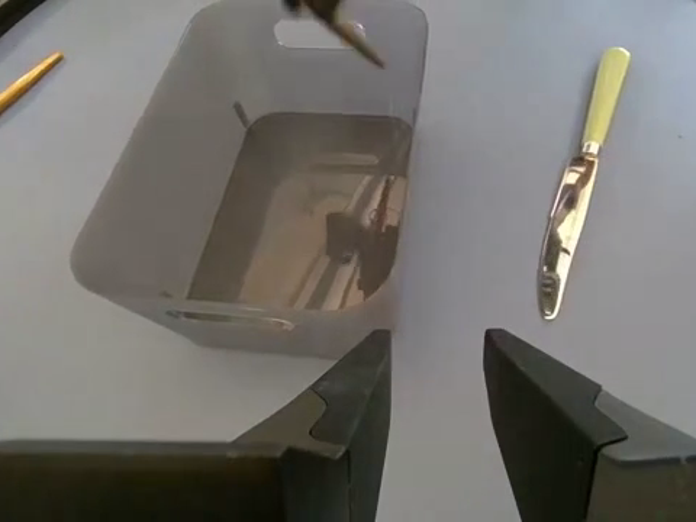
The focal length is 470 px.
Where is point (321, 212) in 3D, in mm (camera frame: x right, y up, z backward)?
(-16, 31, -305)

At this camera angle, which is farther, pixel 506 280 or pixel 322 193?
pixel 322 193

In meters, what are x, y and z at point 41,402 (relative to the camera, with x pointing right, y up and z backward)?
(-0.166, -0.077, -0.270)

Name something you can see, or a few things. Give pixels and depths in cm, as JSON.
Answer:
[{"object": "knife", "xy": [572, 218], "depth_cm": 27.4}, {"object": "grey tub", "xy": [258, 218], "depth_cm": 31.0}]

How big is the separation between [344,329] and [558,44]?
0.291m

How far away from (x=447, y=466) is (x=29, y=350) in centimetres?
24.5

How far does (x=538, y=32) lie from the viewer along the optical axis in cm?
36.2

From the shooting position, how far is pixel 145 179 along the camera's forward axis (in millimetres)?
251

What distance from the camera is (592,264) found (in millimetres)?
260

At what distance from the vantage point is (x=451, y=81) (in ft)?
1.140

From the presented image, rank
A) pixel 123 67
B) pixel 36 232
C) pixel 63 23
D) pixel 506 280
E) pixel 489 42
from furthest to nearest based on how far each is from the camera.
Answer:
pixel 63 23, pixel 123 67, pixel 489 42, pixel 36 232, pixel 506 280

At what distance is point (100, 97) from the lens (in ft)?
1.280

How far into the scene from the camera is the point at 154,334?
0.281 metres

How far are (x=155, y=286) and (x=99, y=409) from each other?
73 mm

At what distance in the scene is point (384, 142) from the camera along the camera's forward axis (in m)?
0.326

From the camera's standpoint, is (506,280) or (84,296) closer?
(506,280)

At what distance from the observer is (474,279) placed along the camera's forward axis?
10.52 inches

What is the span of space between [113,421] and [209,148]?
0.544 ft
